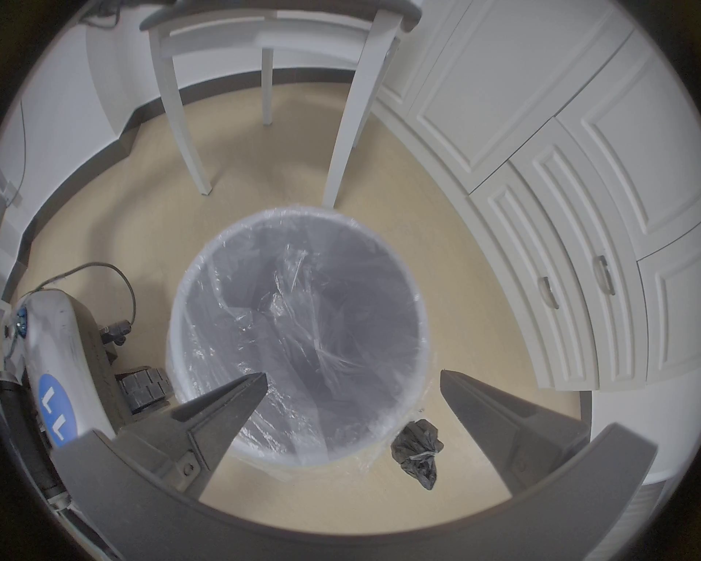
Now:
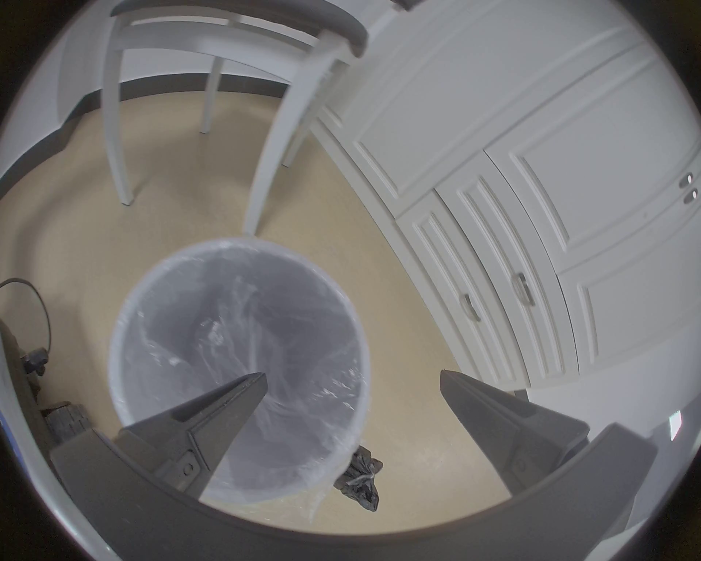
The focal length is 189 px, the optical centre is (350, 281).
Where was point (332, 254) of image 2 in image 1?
[405, 231]
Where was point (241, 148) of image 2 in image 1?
[307, 135]
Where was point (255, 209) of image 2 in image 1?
[332, 189]
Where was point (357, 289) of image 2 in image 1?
[432, 267]
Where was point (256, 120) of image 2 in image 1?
[315, 107]
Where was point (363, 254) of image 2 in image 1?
[436, 232]
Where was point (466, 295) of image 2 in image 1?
[544, 278]
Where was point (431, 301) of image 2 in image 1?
[507, 283]
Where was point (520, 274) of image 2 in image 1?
[602, 257]
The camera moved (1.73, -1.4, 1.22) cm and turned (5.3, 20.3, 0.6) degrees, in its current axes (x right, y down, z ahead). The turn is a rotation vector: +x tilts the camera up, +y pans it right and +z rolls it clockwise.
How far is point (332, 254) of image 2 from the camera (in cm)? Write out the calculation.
In image 1: (405, 231)
Lens distortion: small
With the camera's turn undone = (405, 231) rotated by (-5.3, -20.3, -0.6) degrees = (336, 251)
Disparity in x = 336 − 332 = 4 px, too small to triangulate
Estimated depth ≈ 54.1 cm
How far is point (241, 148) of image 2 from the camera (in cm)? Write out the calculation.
In image 1: (307, 135)
Lens distortion: too large to triangulate
Estimated depth ≈ 49.9 cm
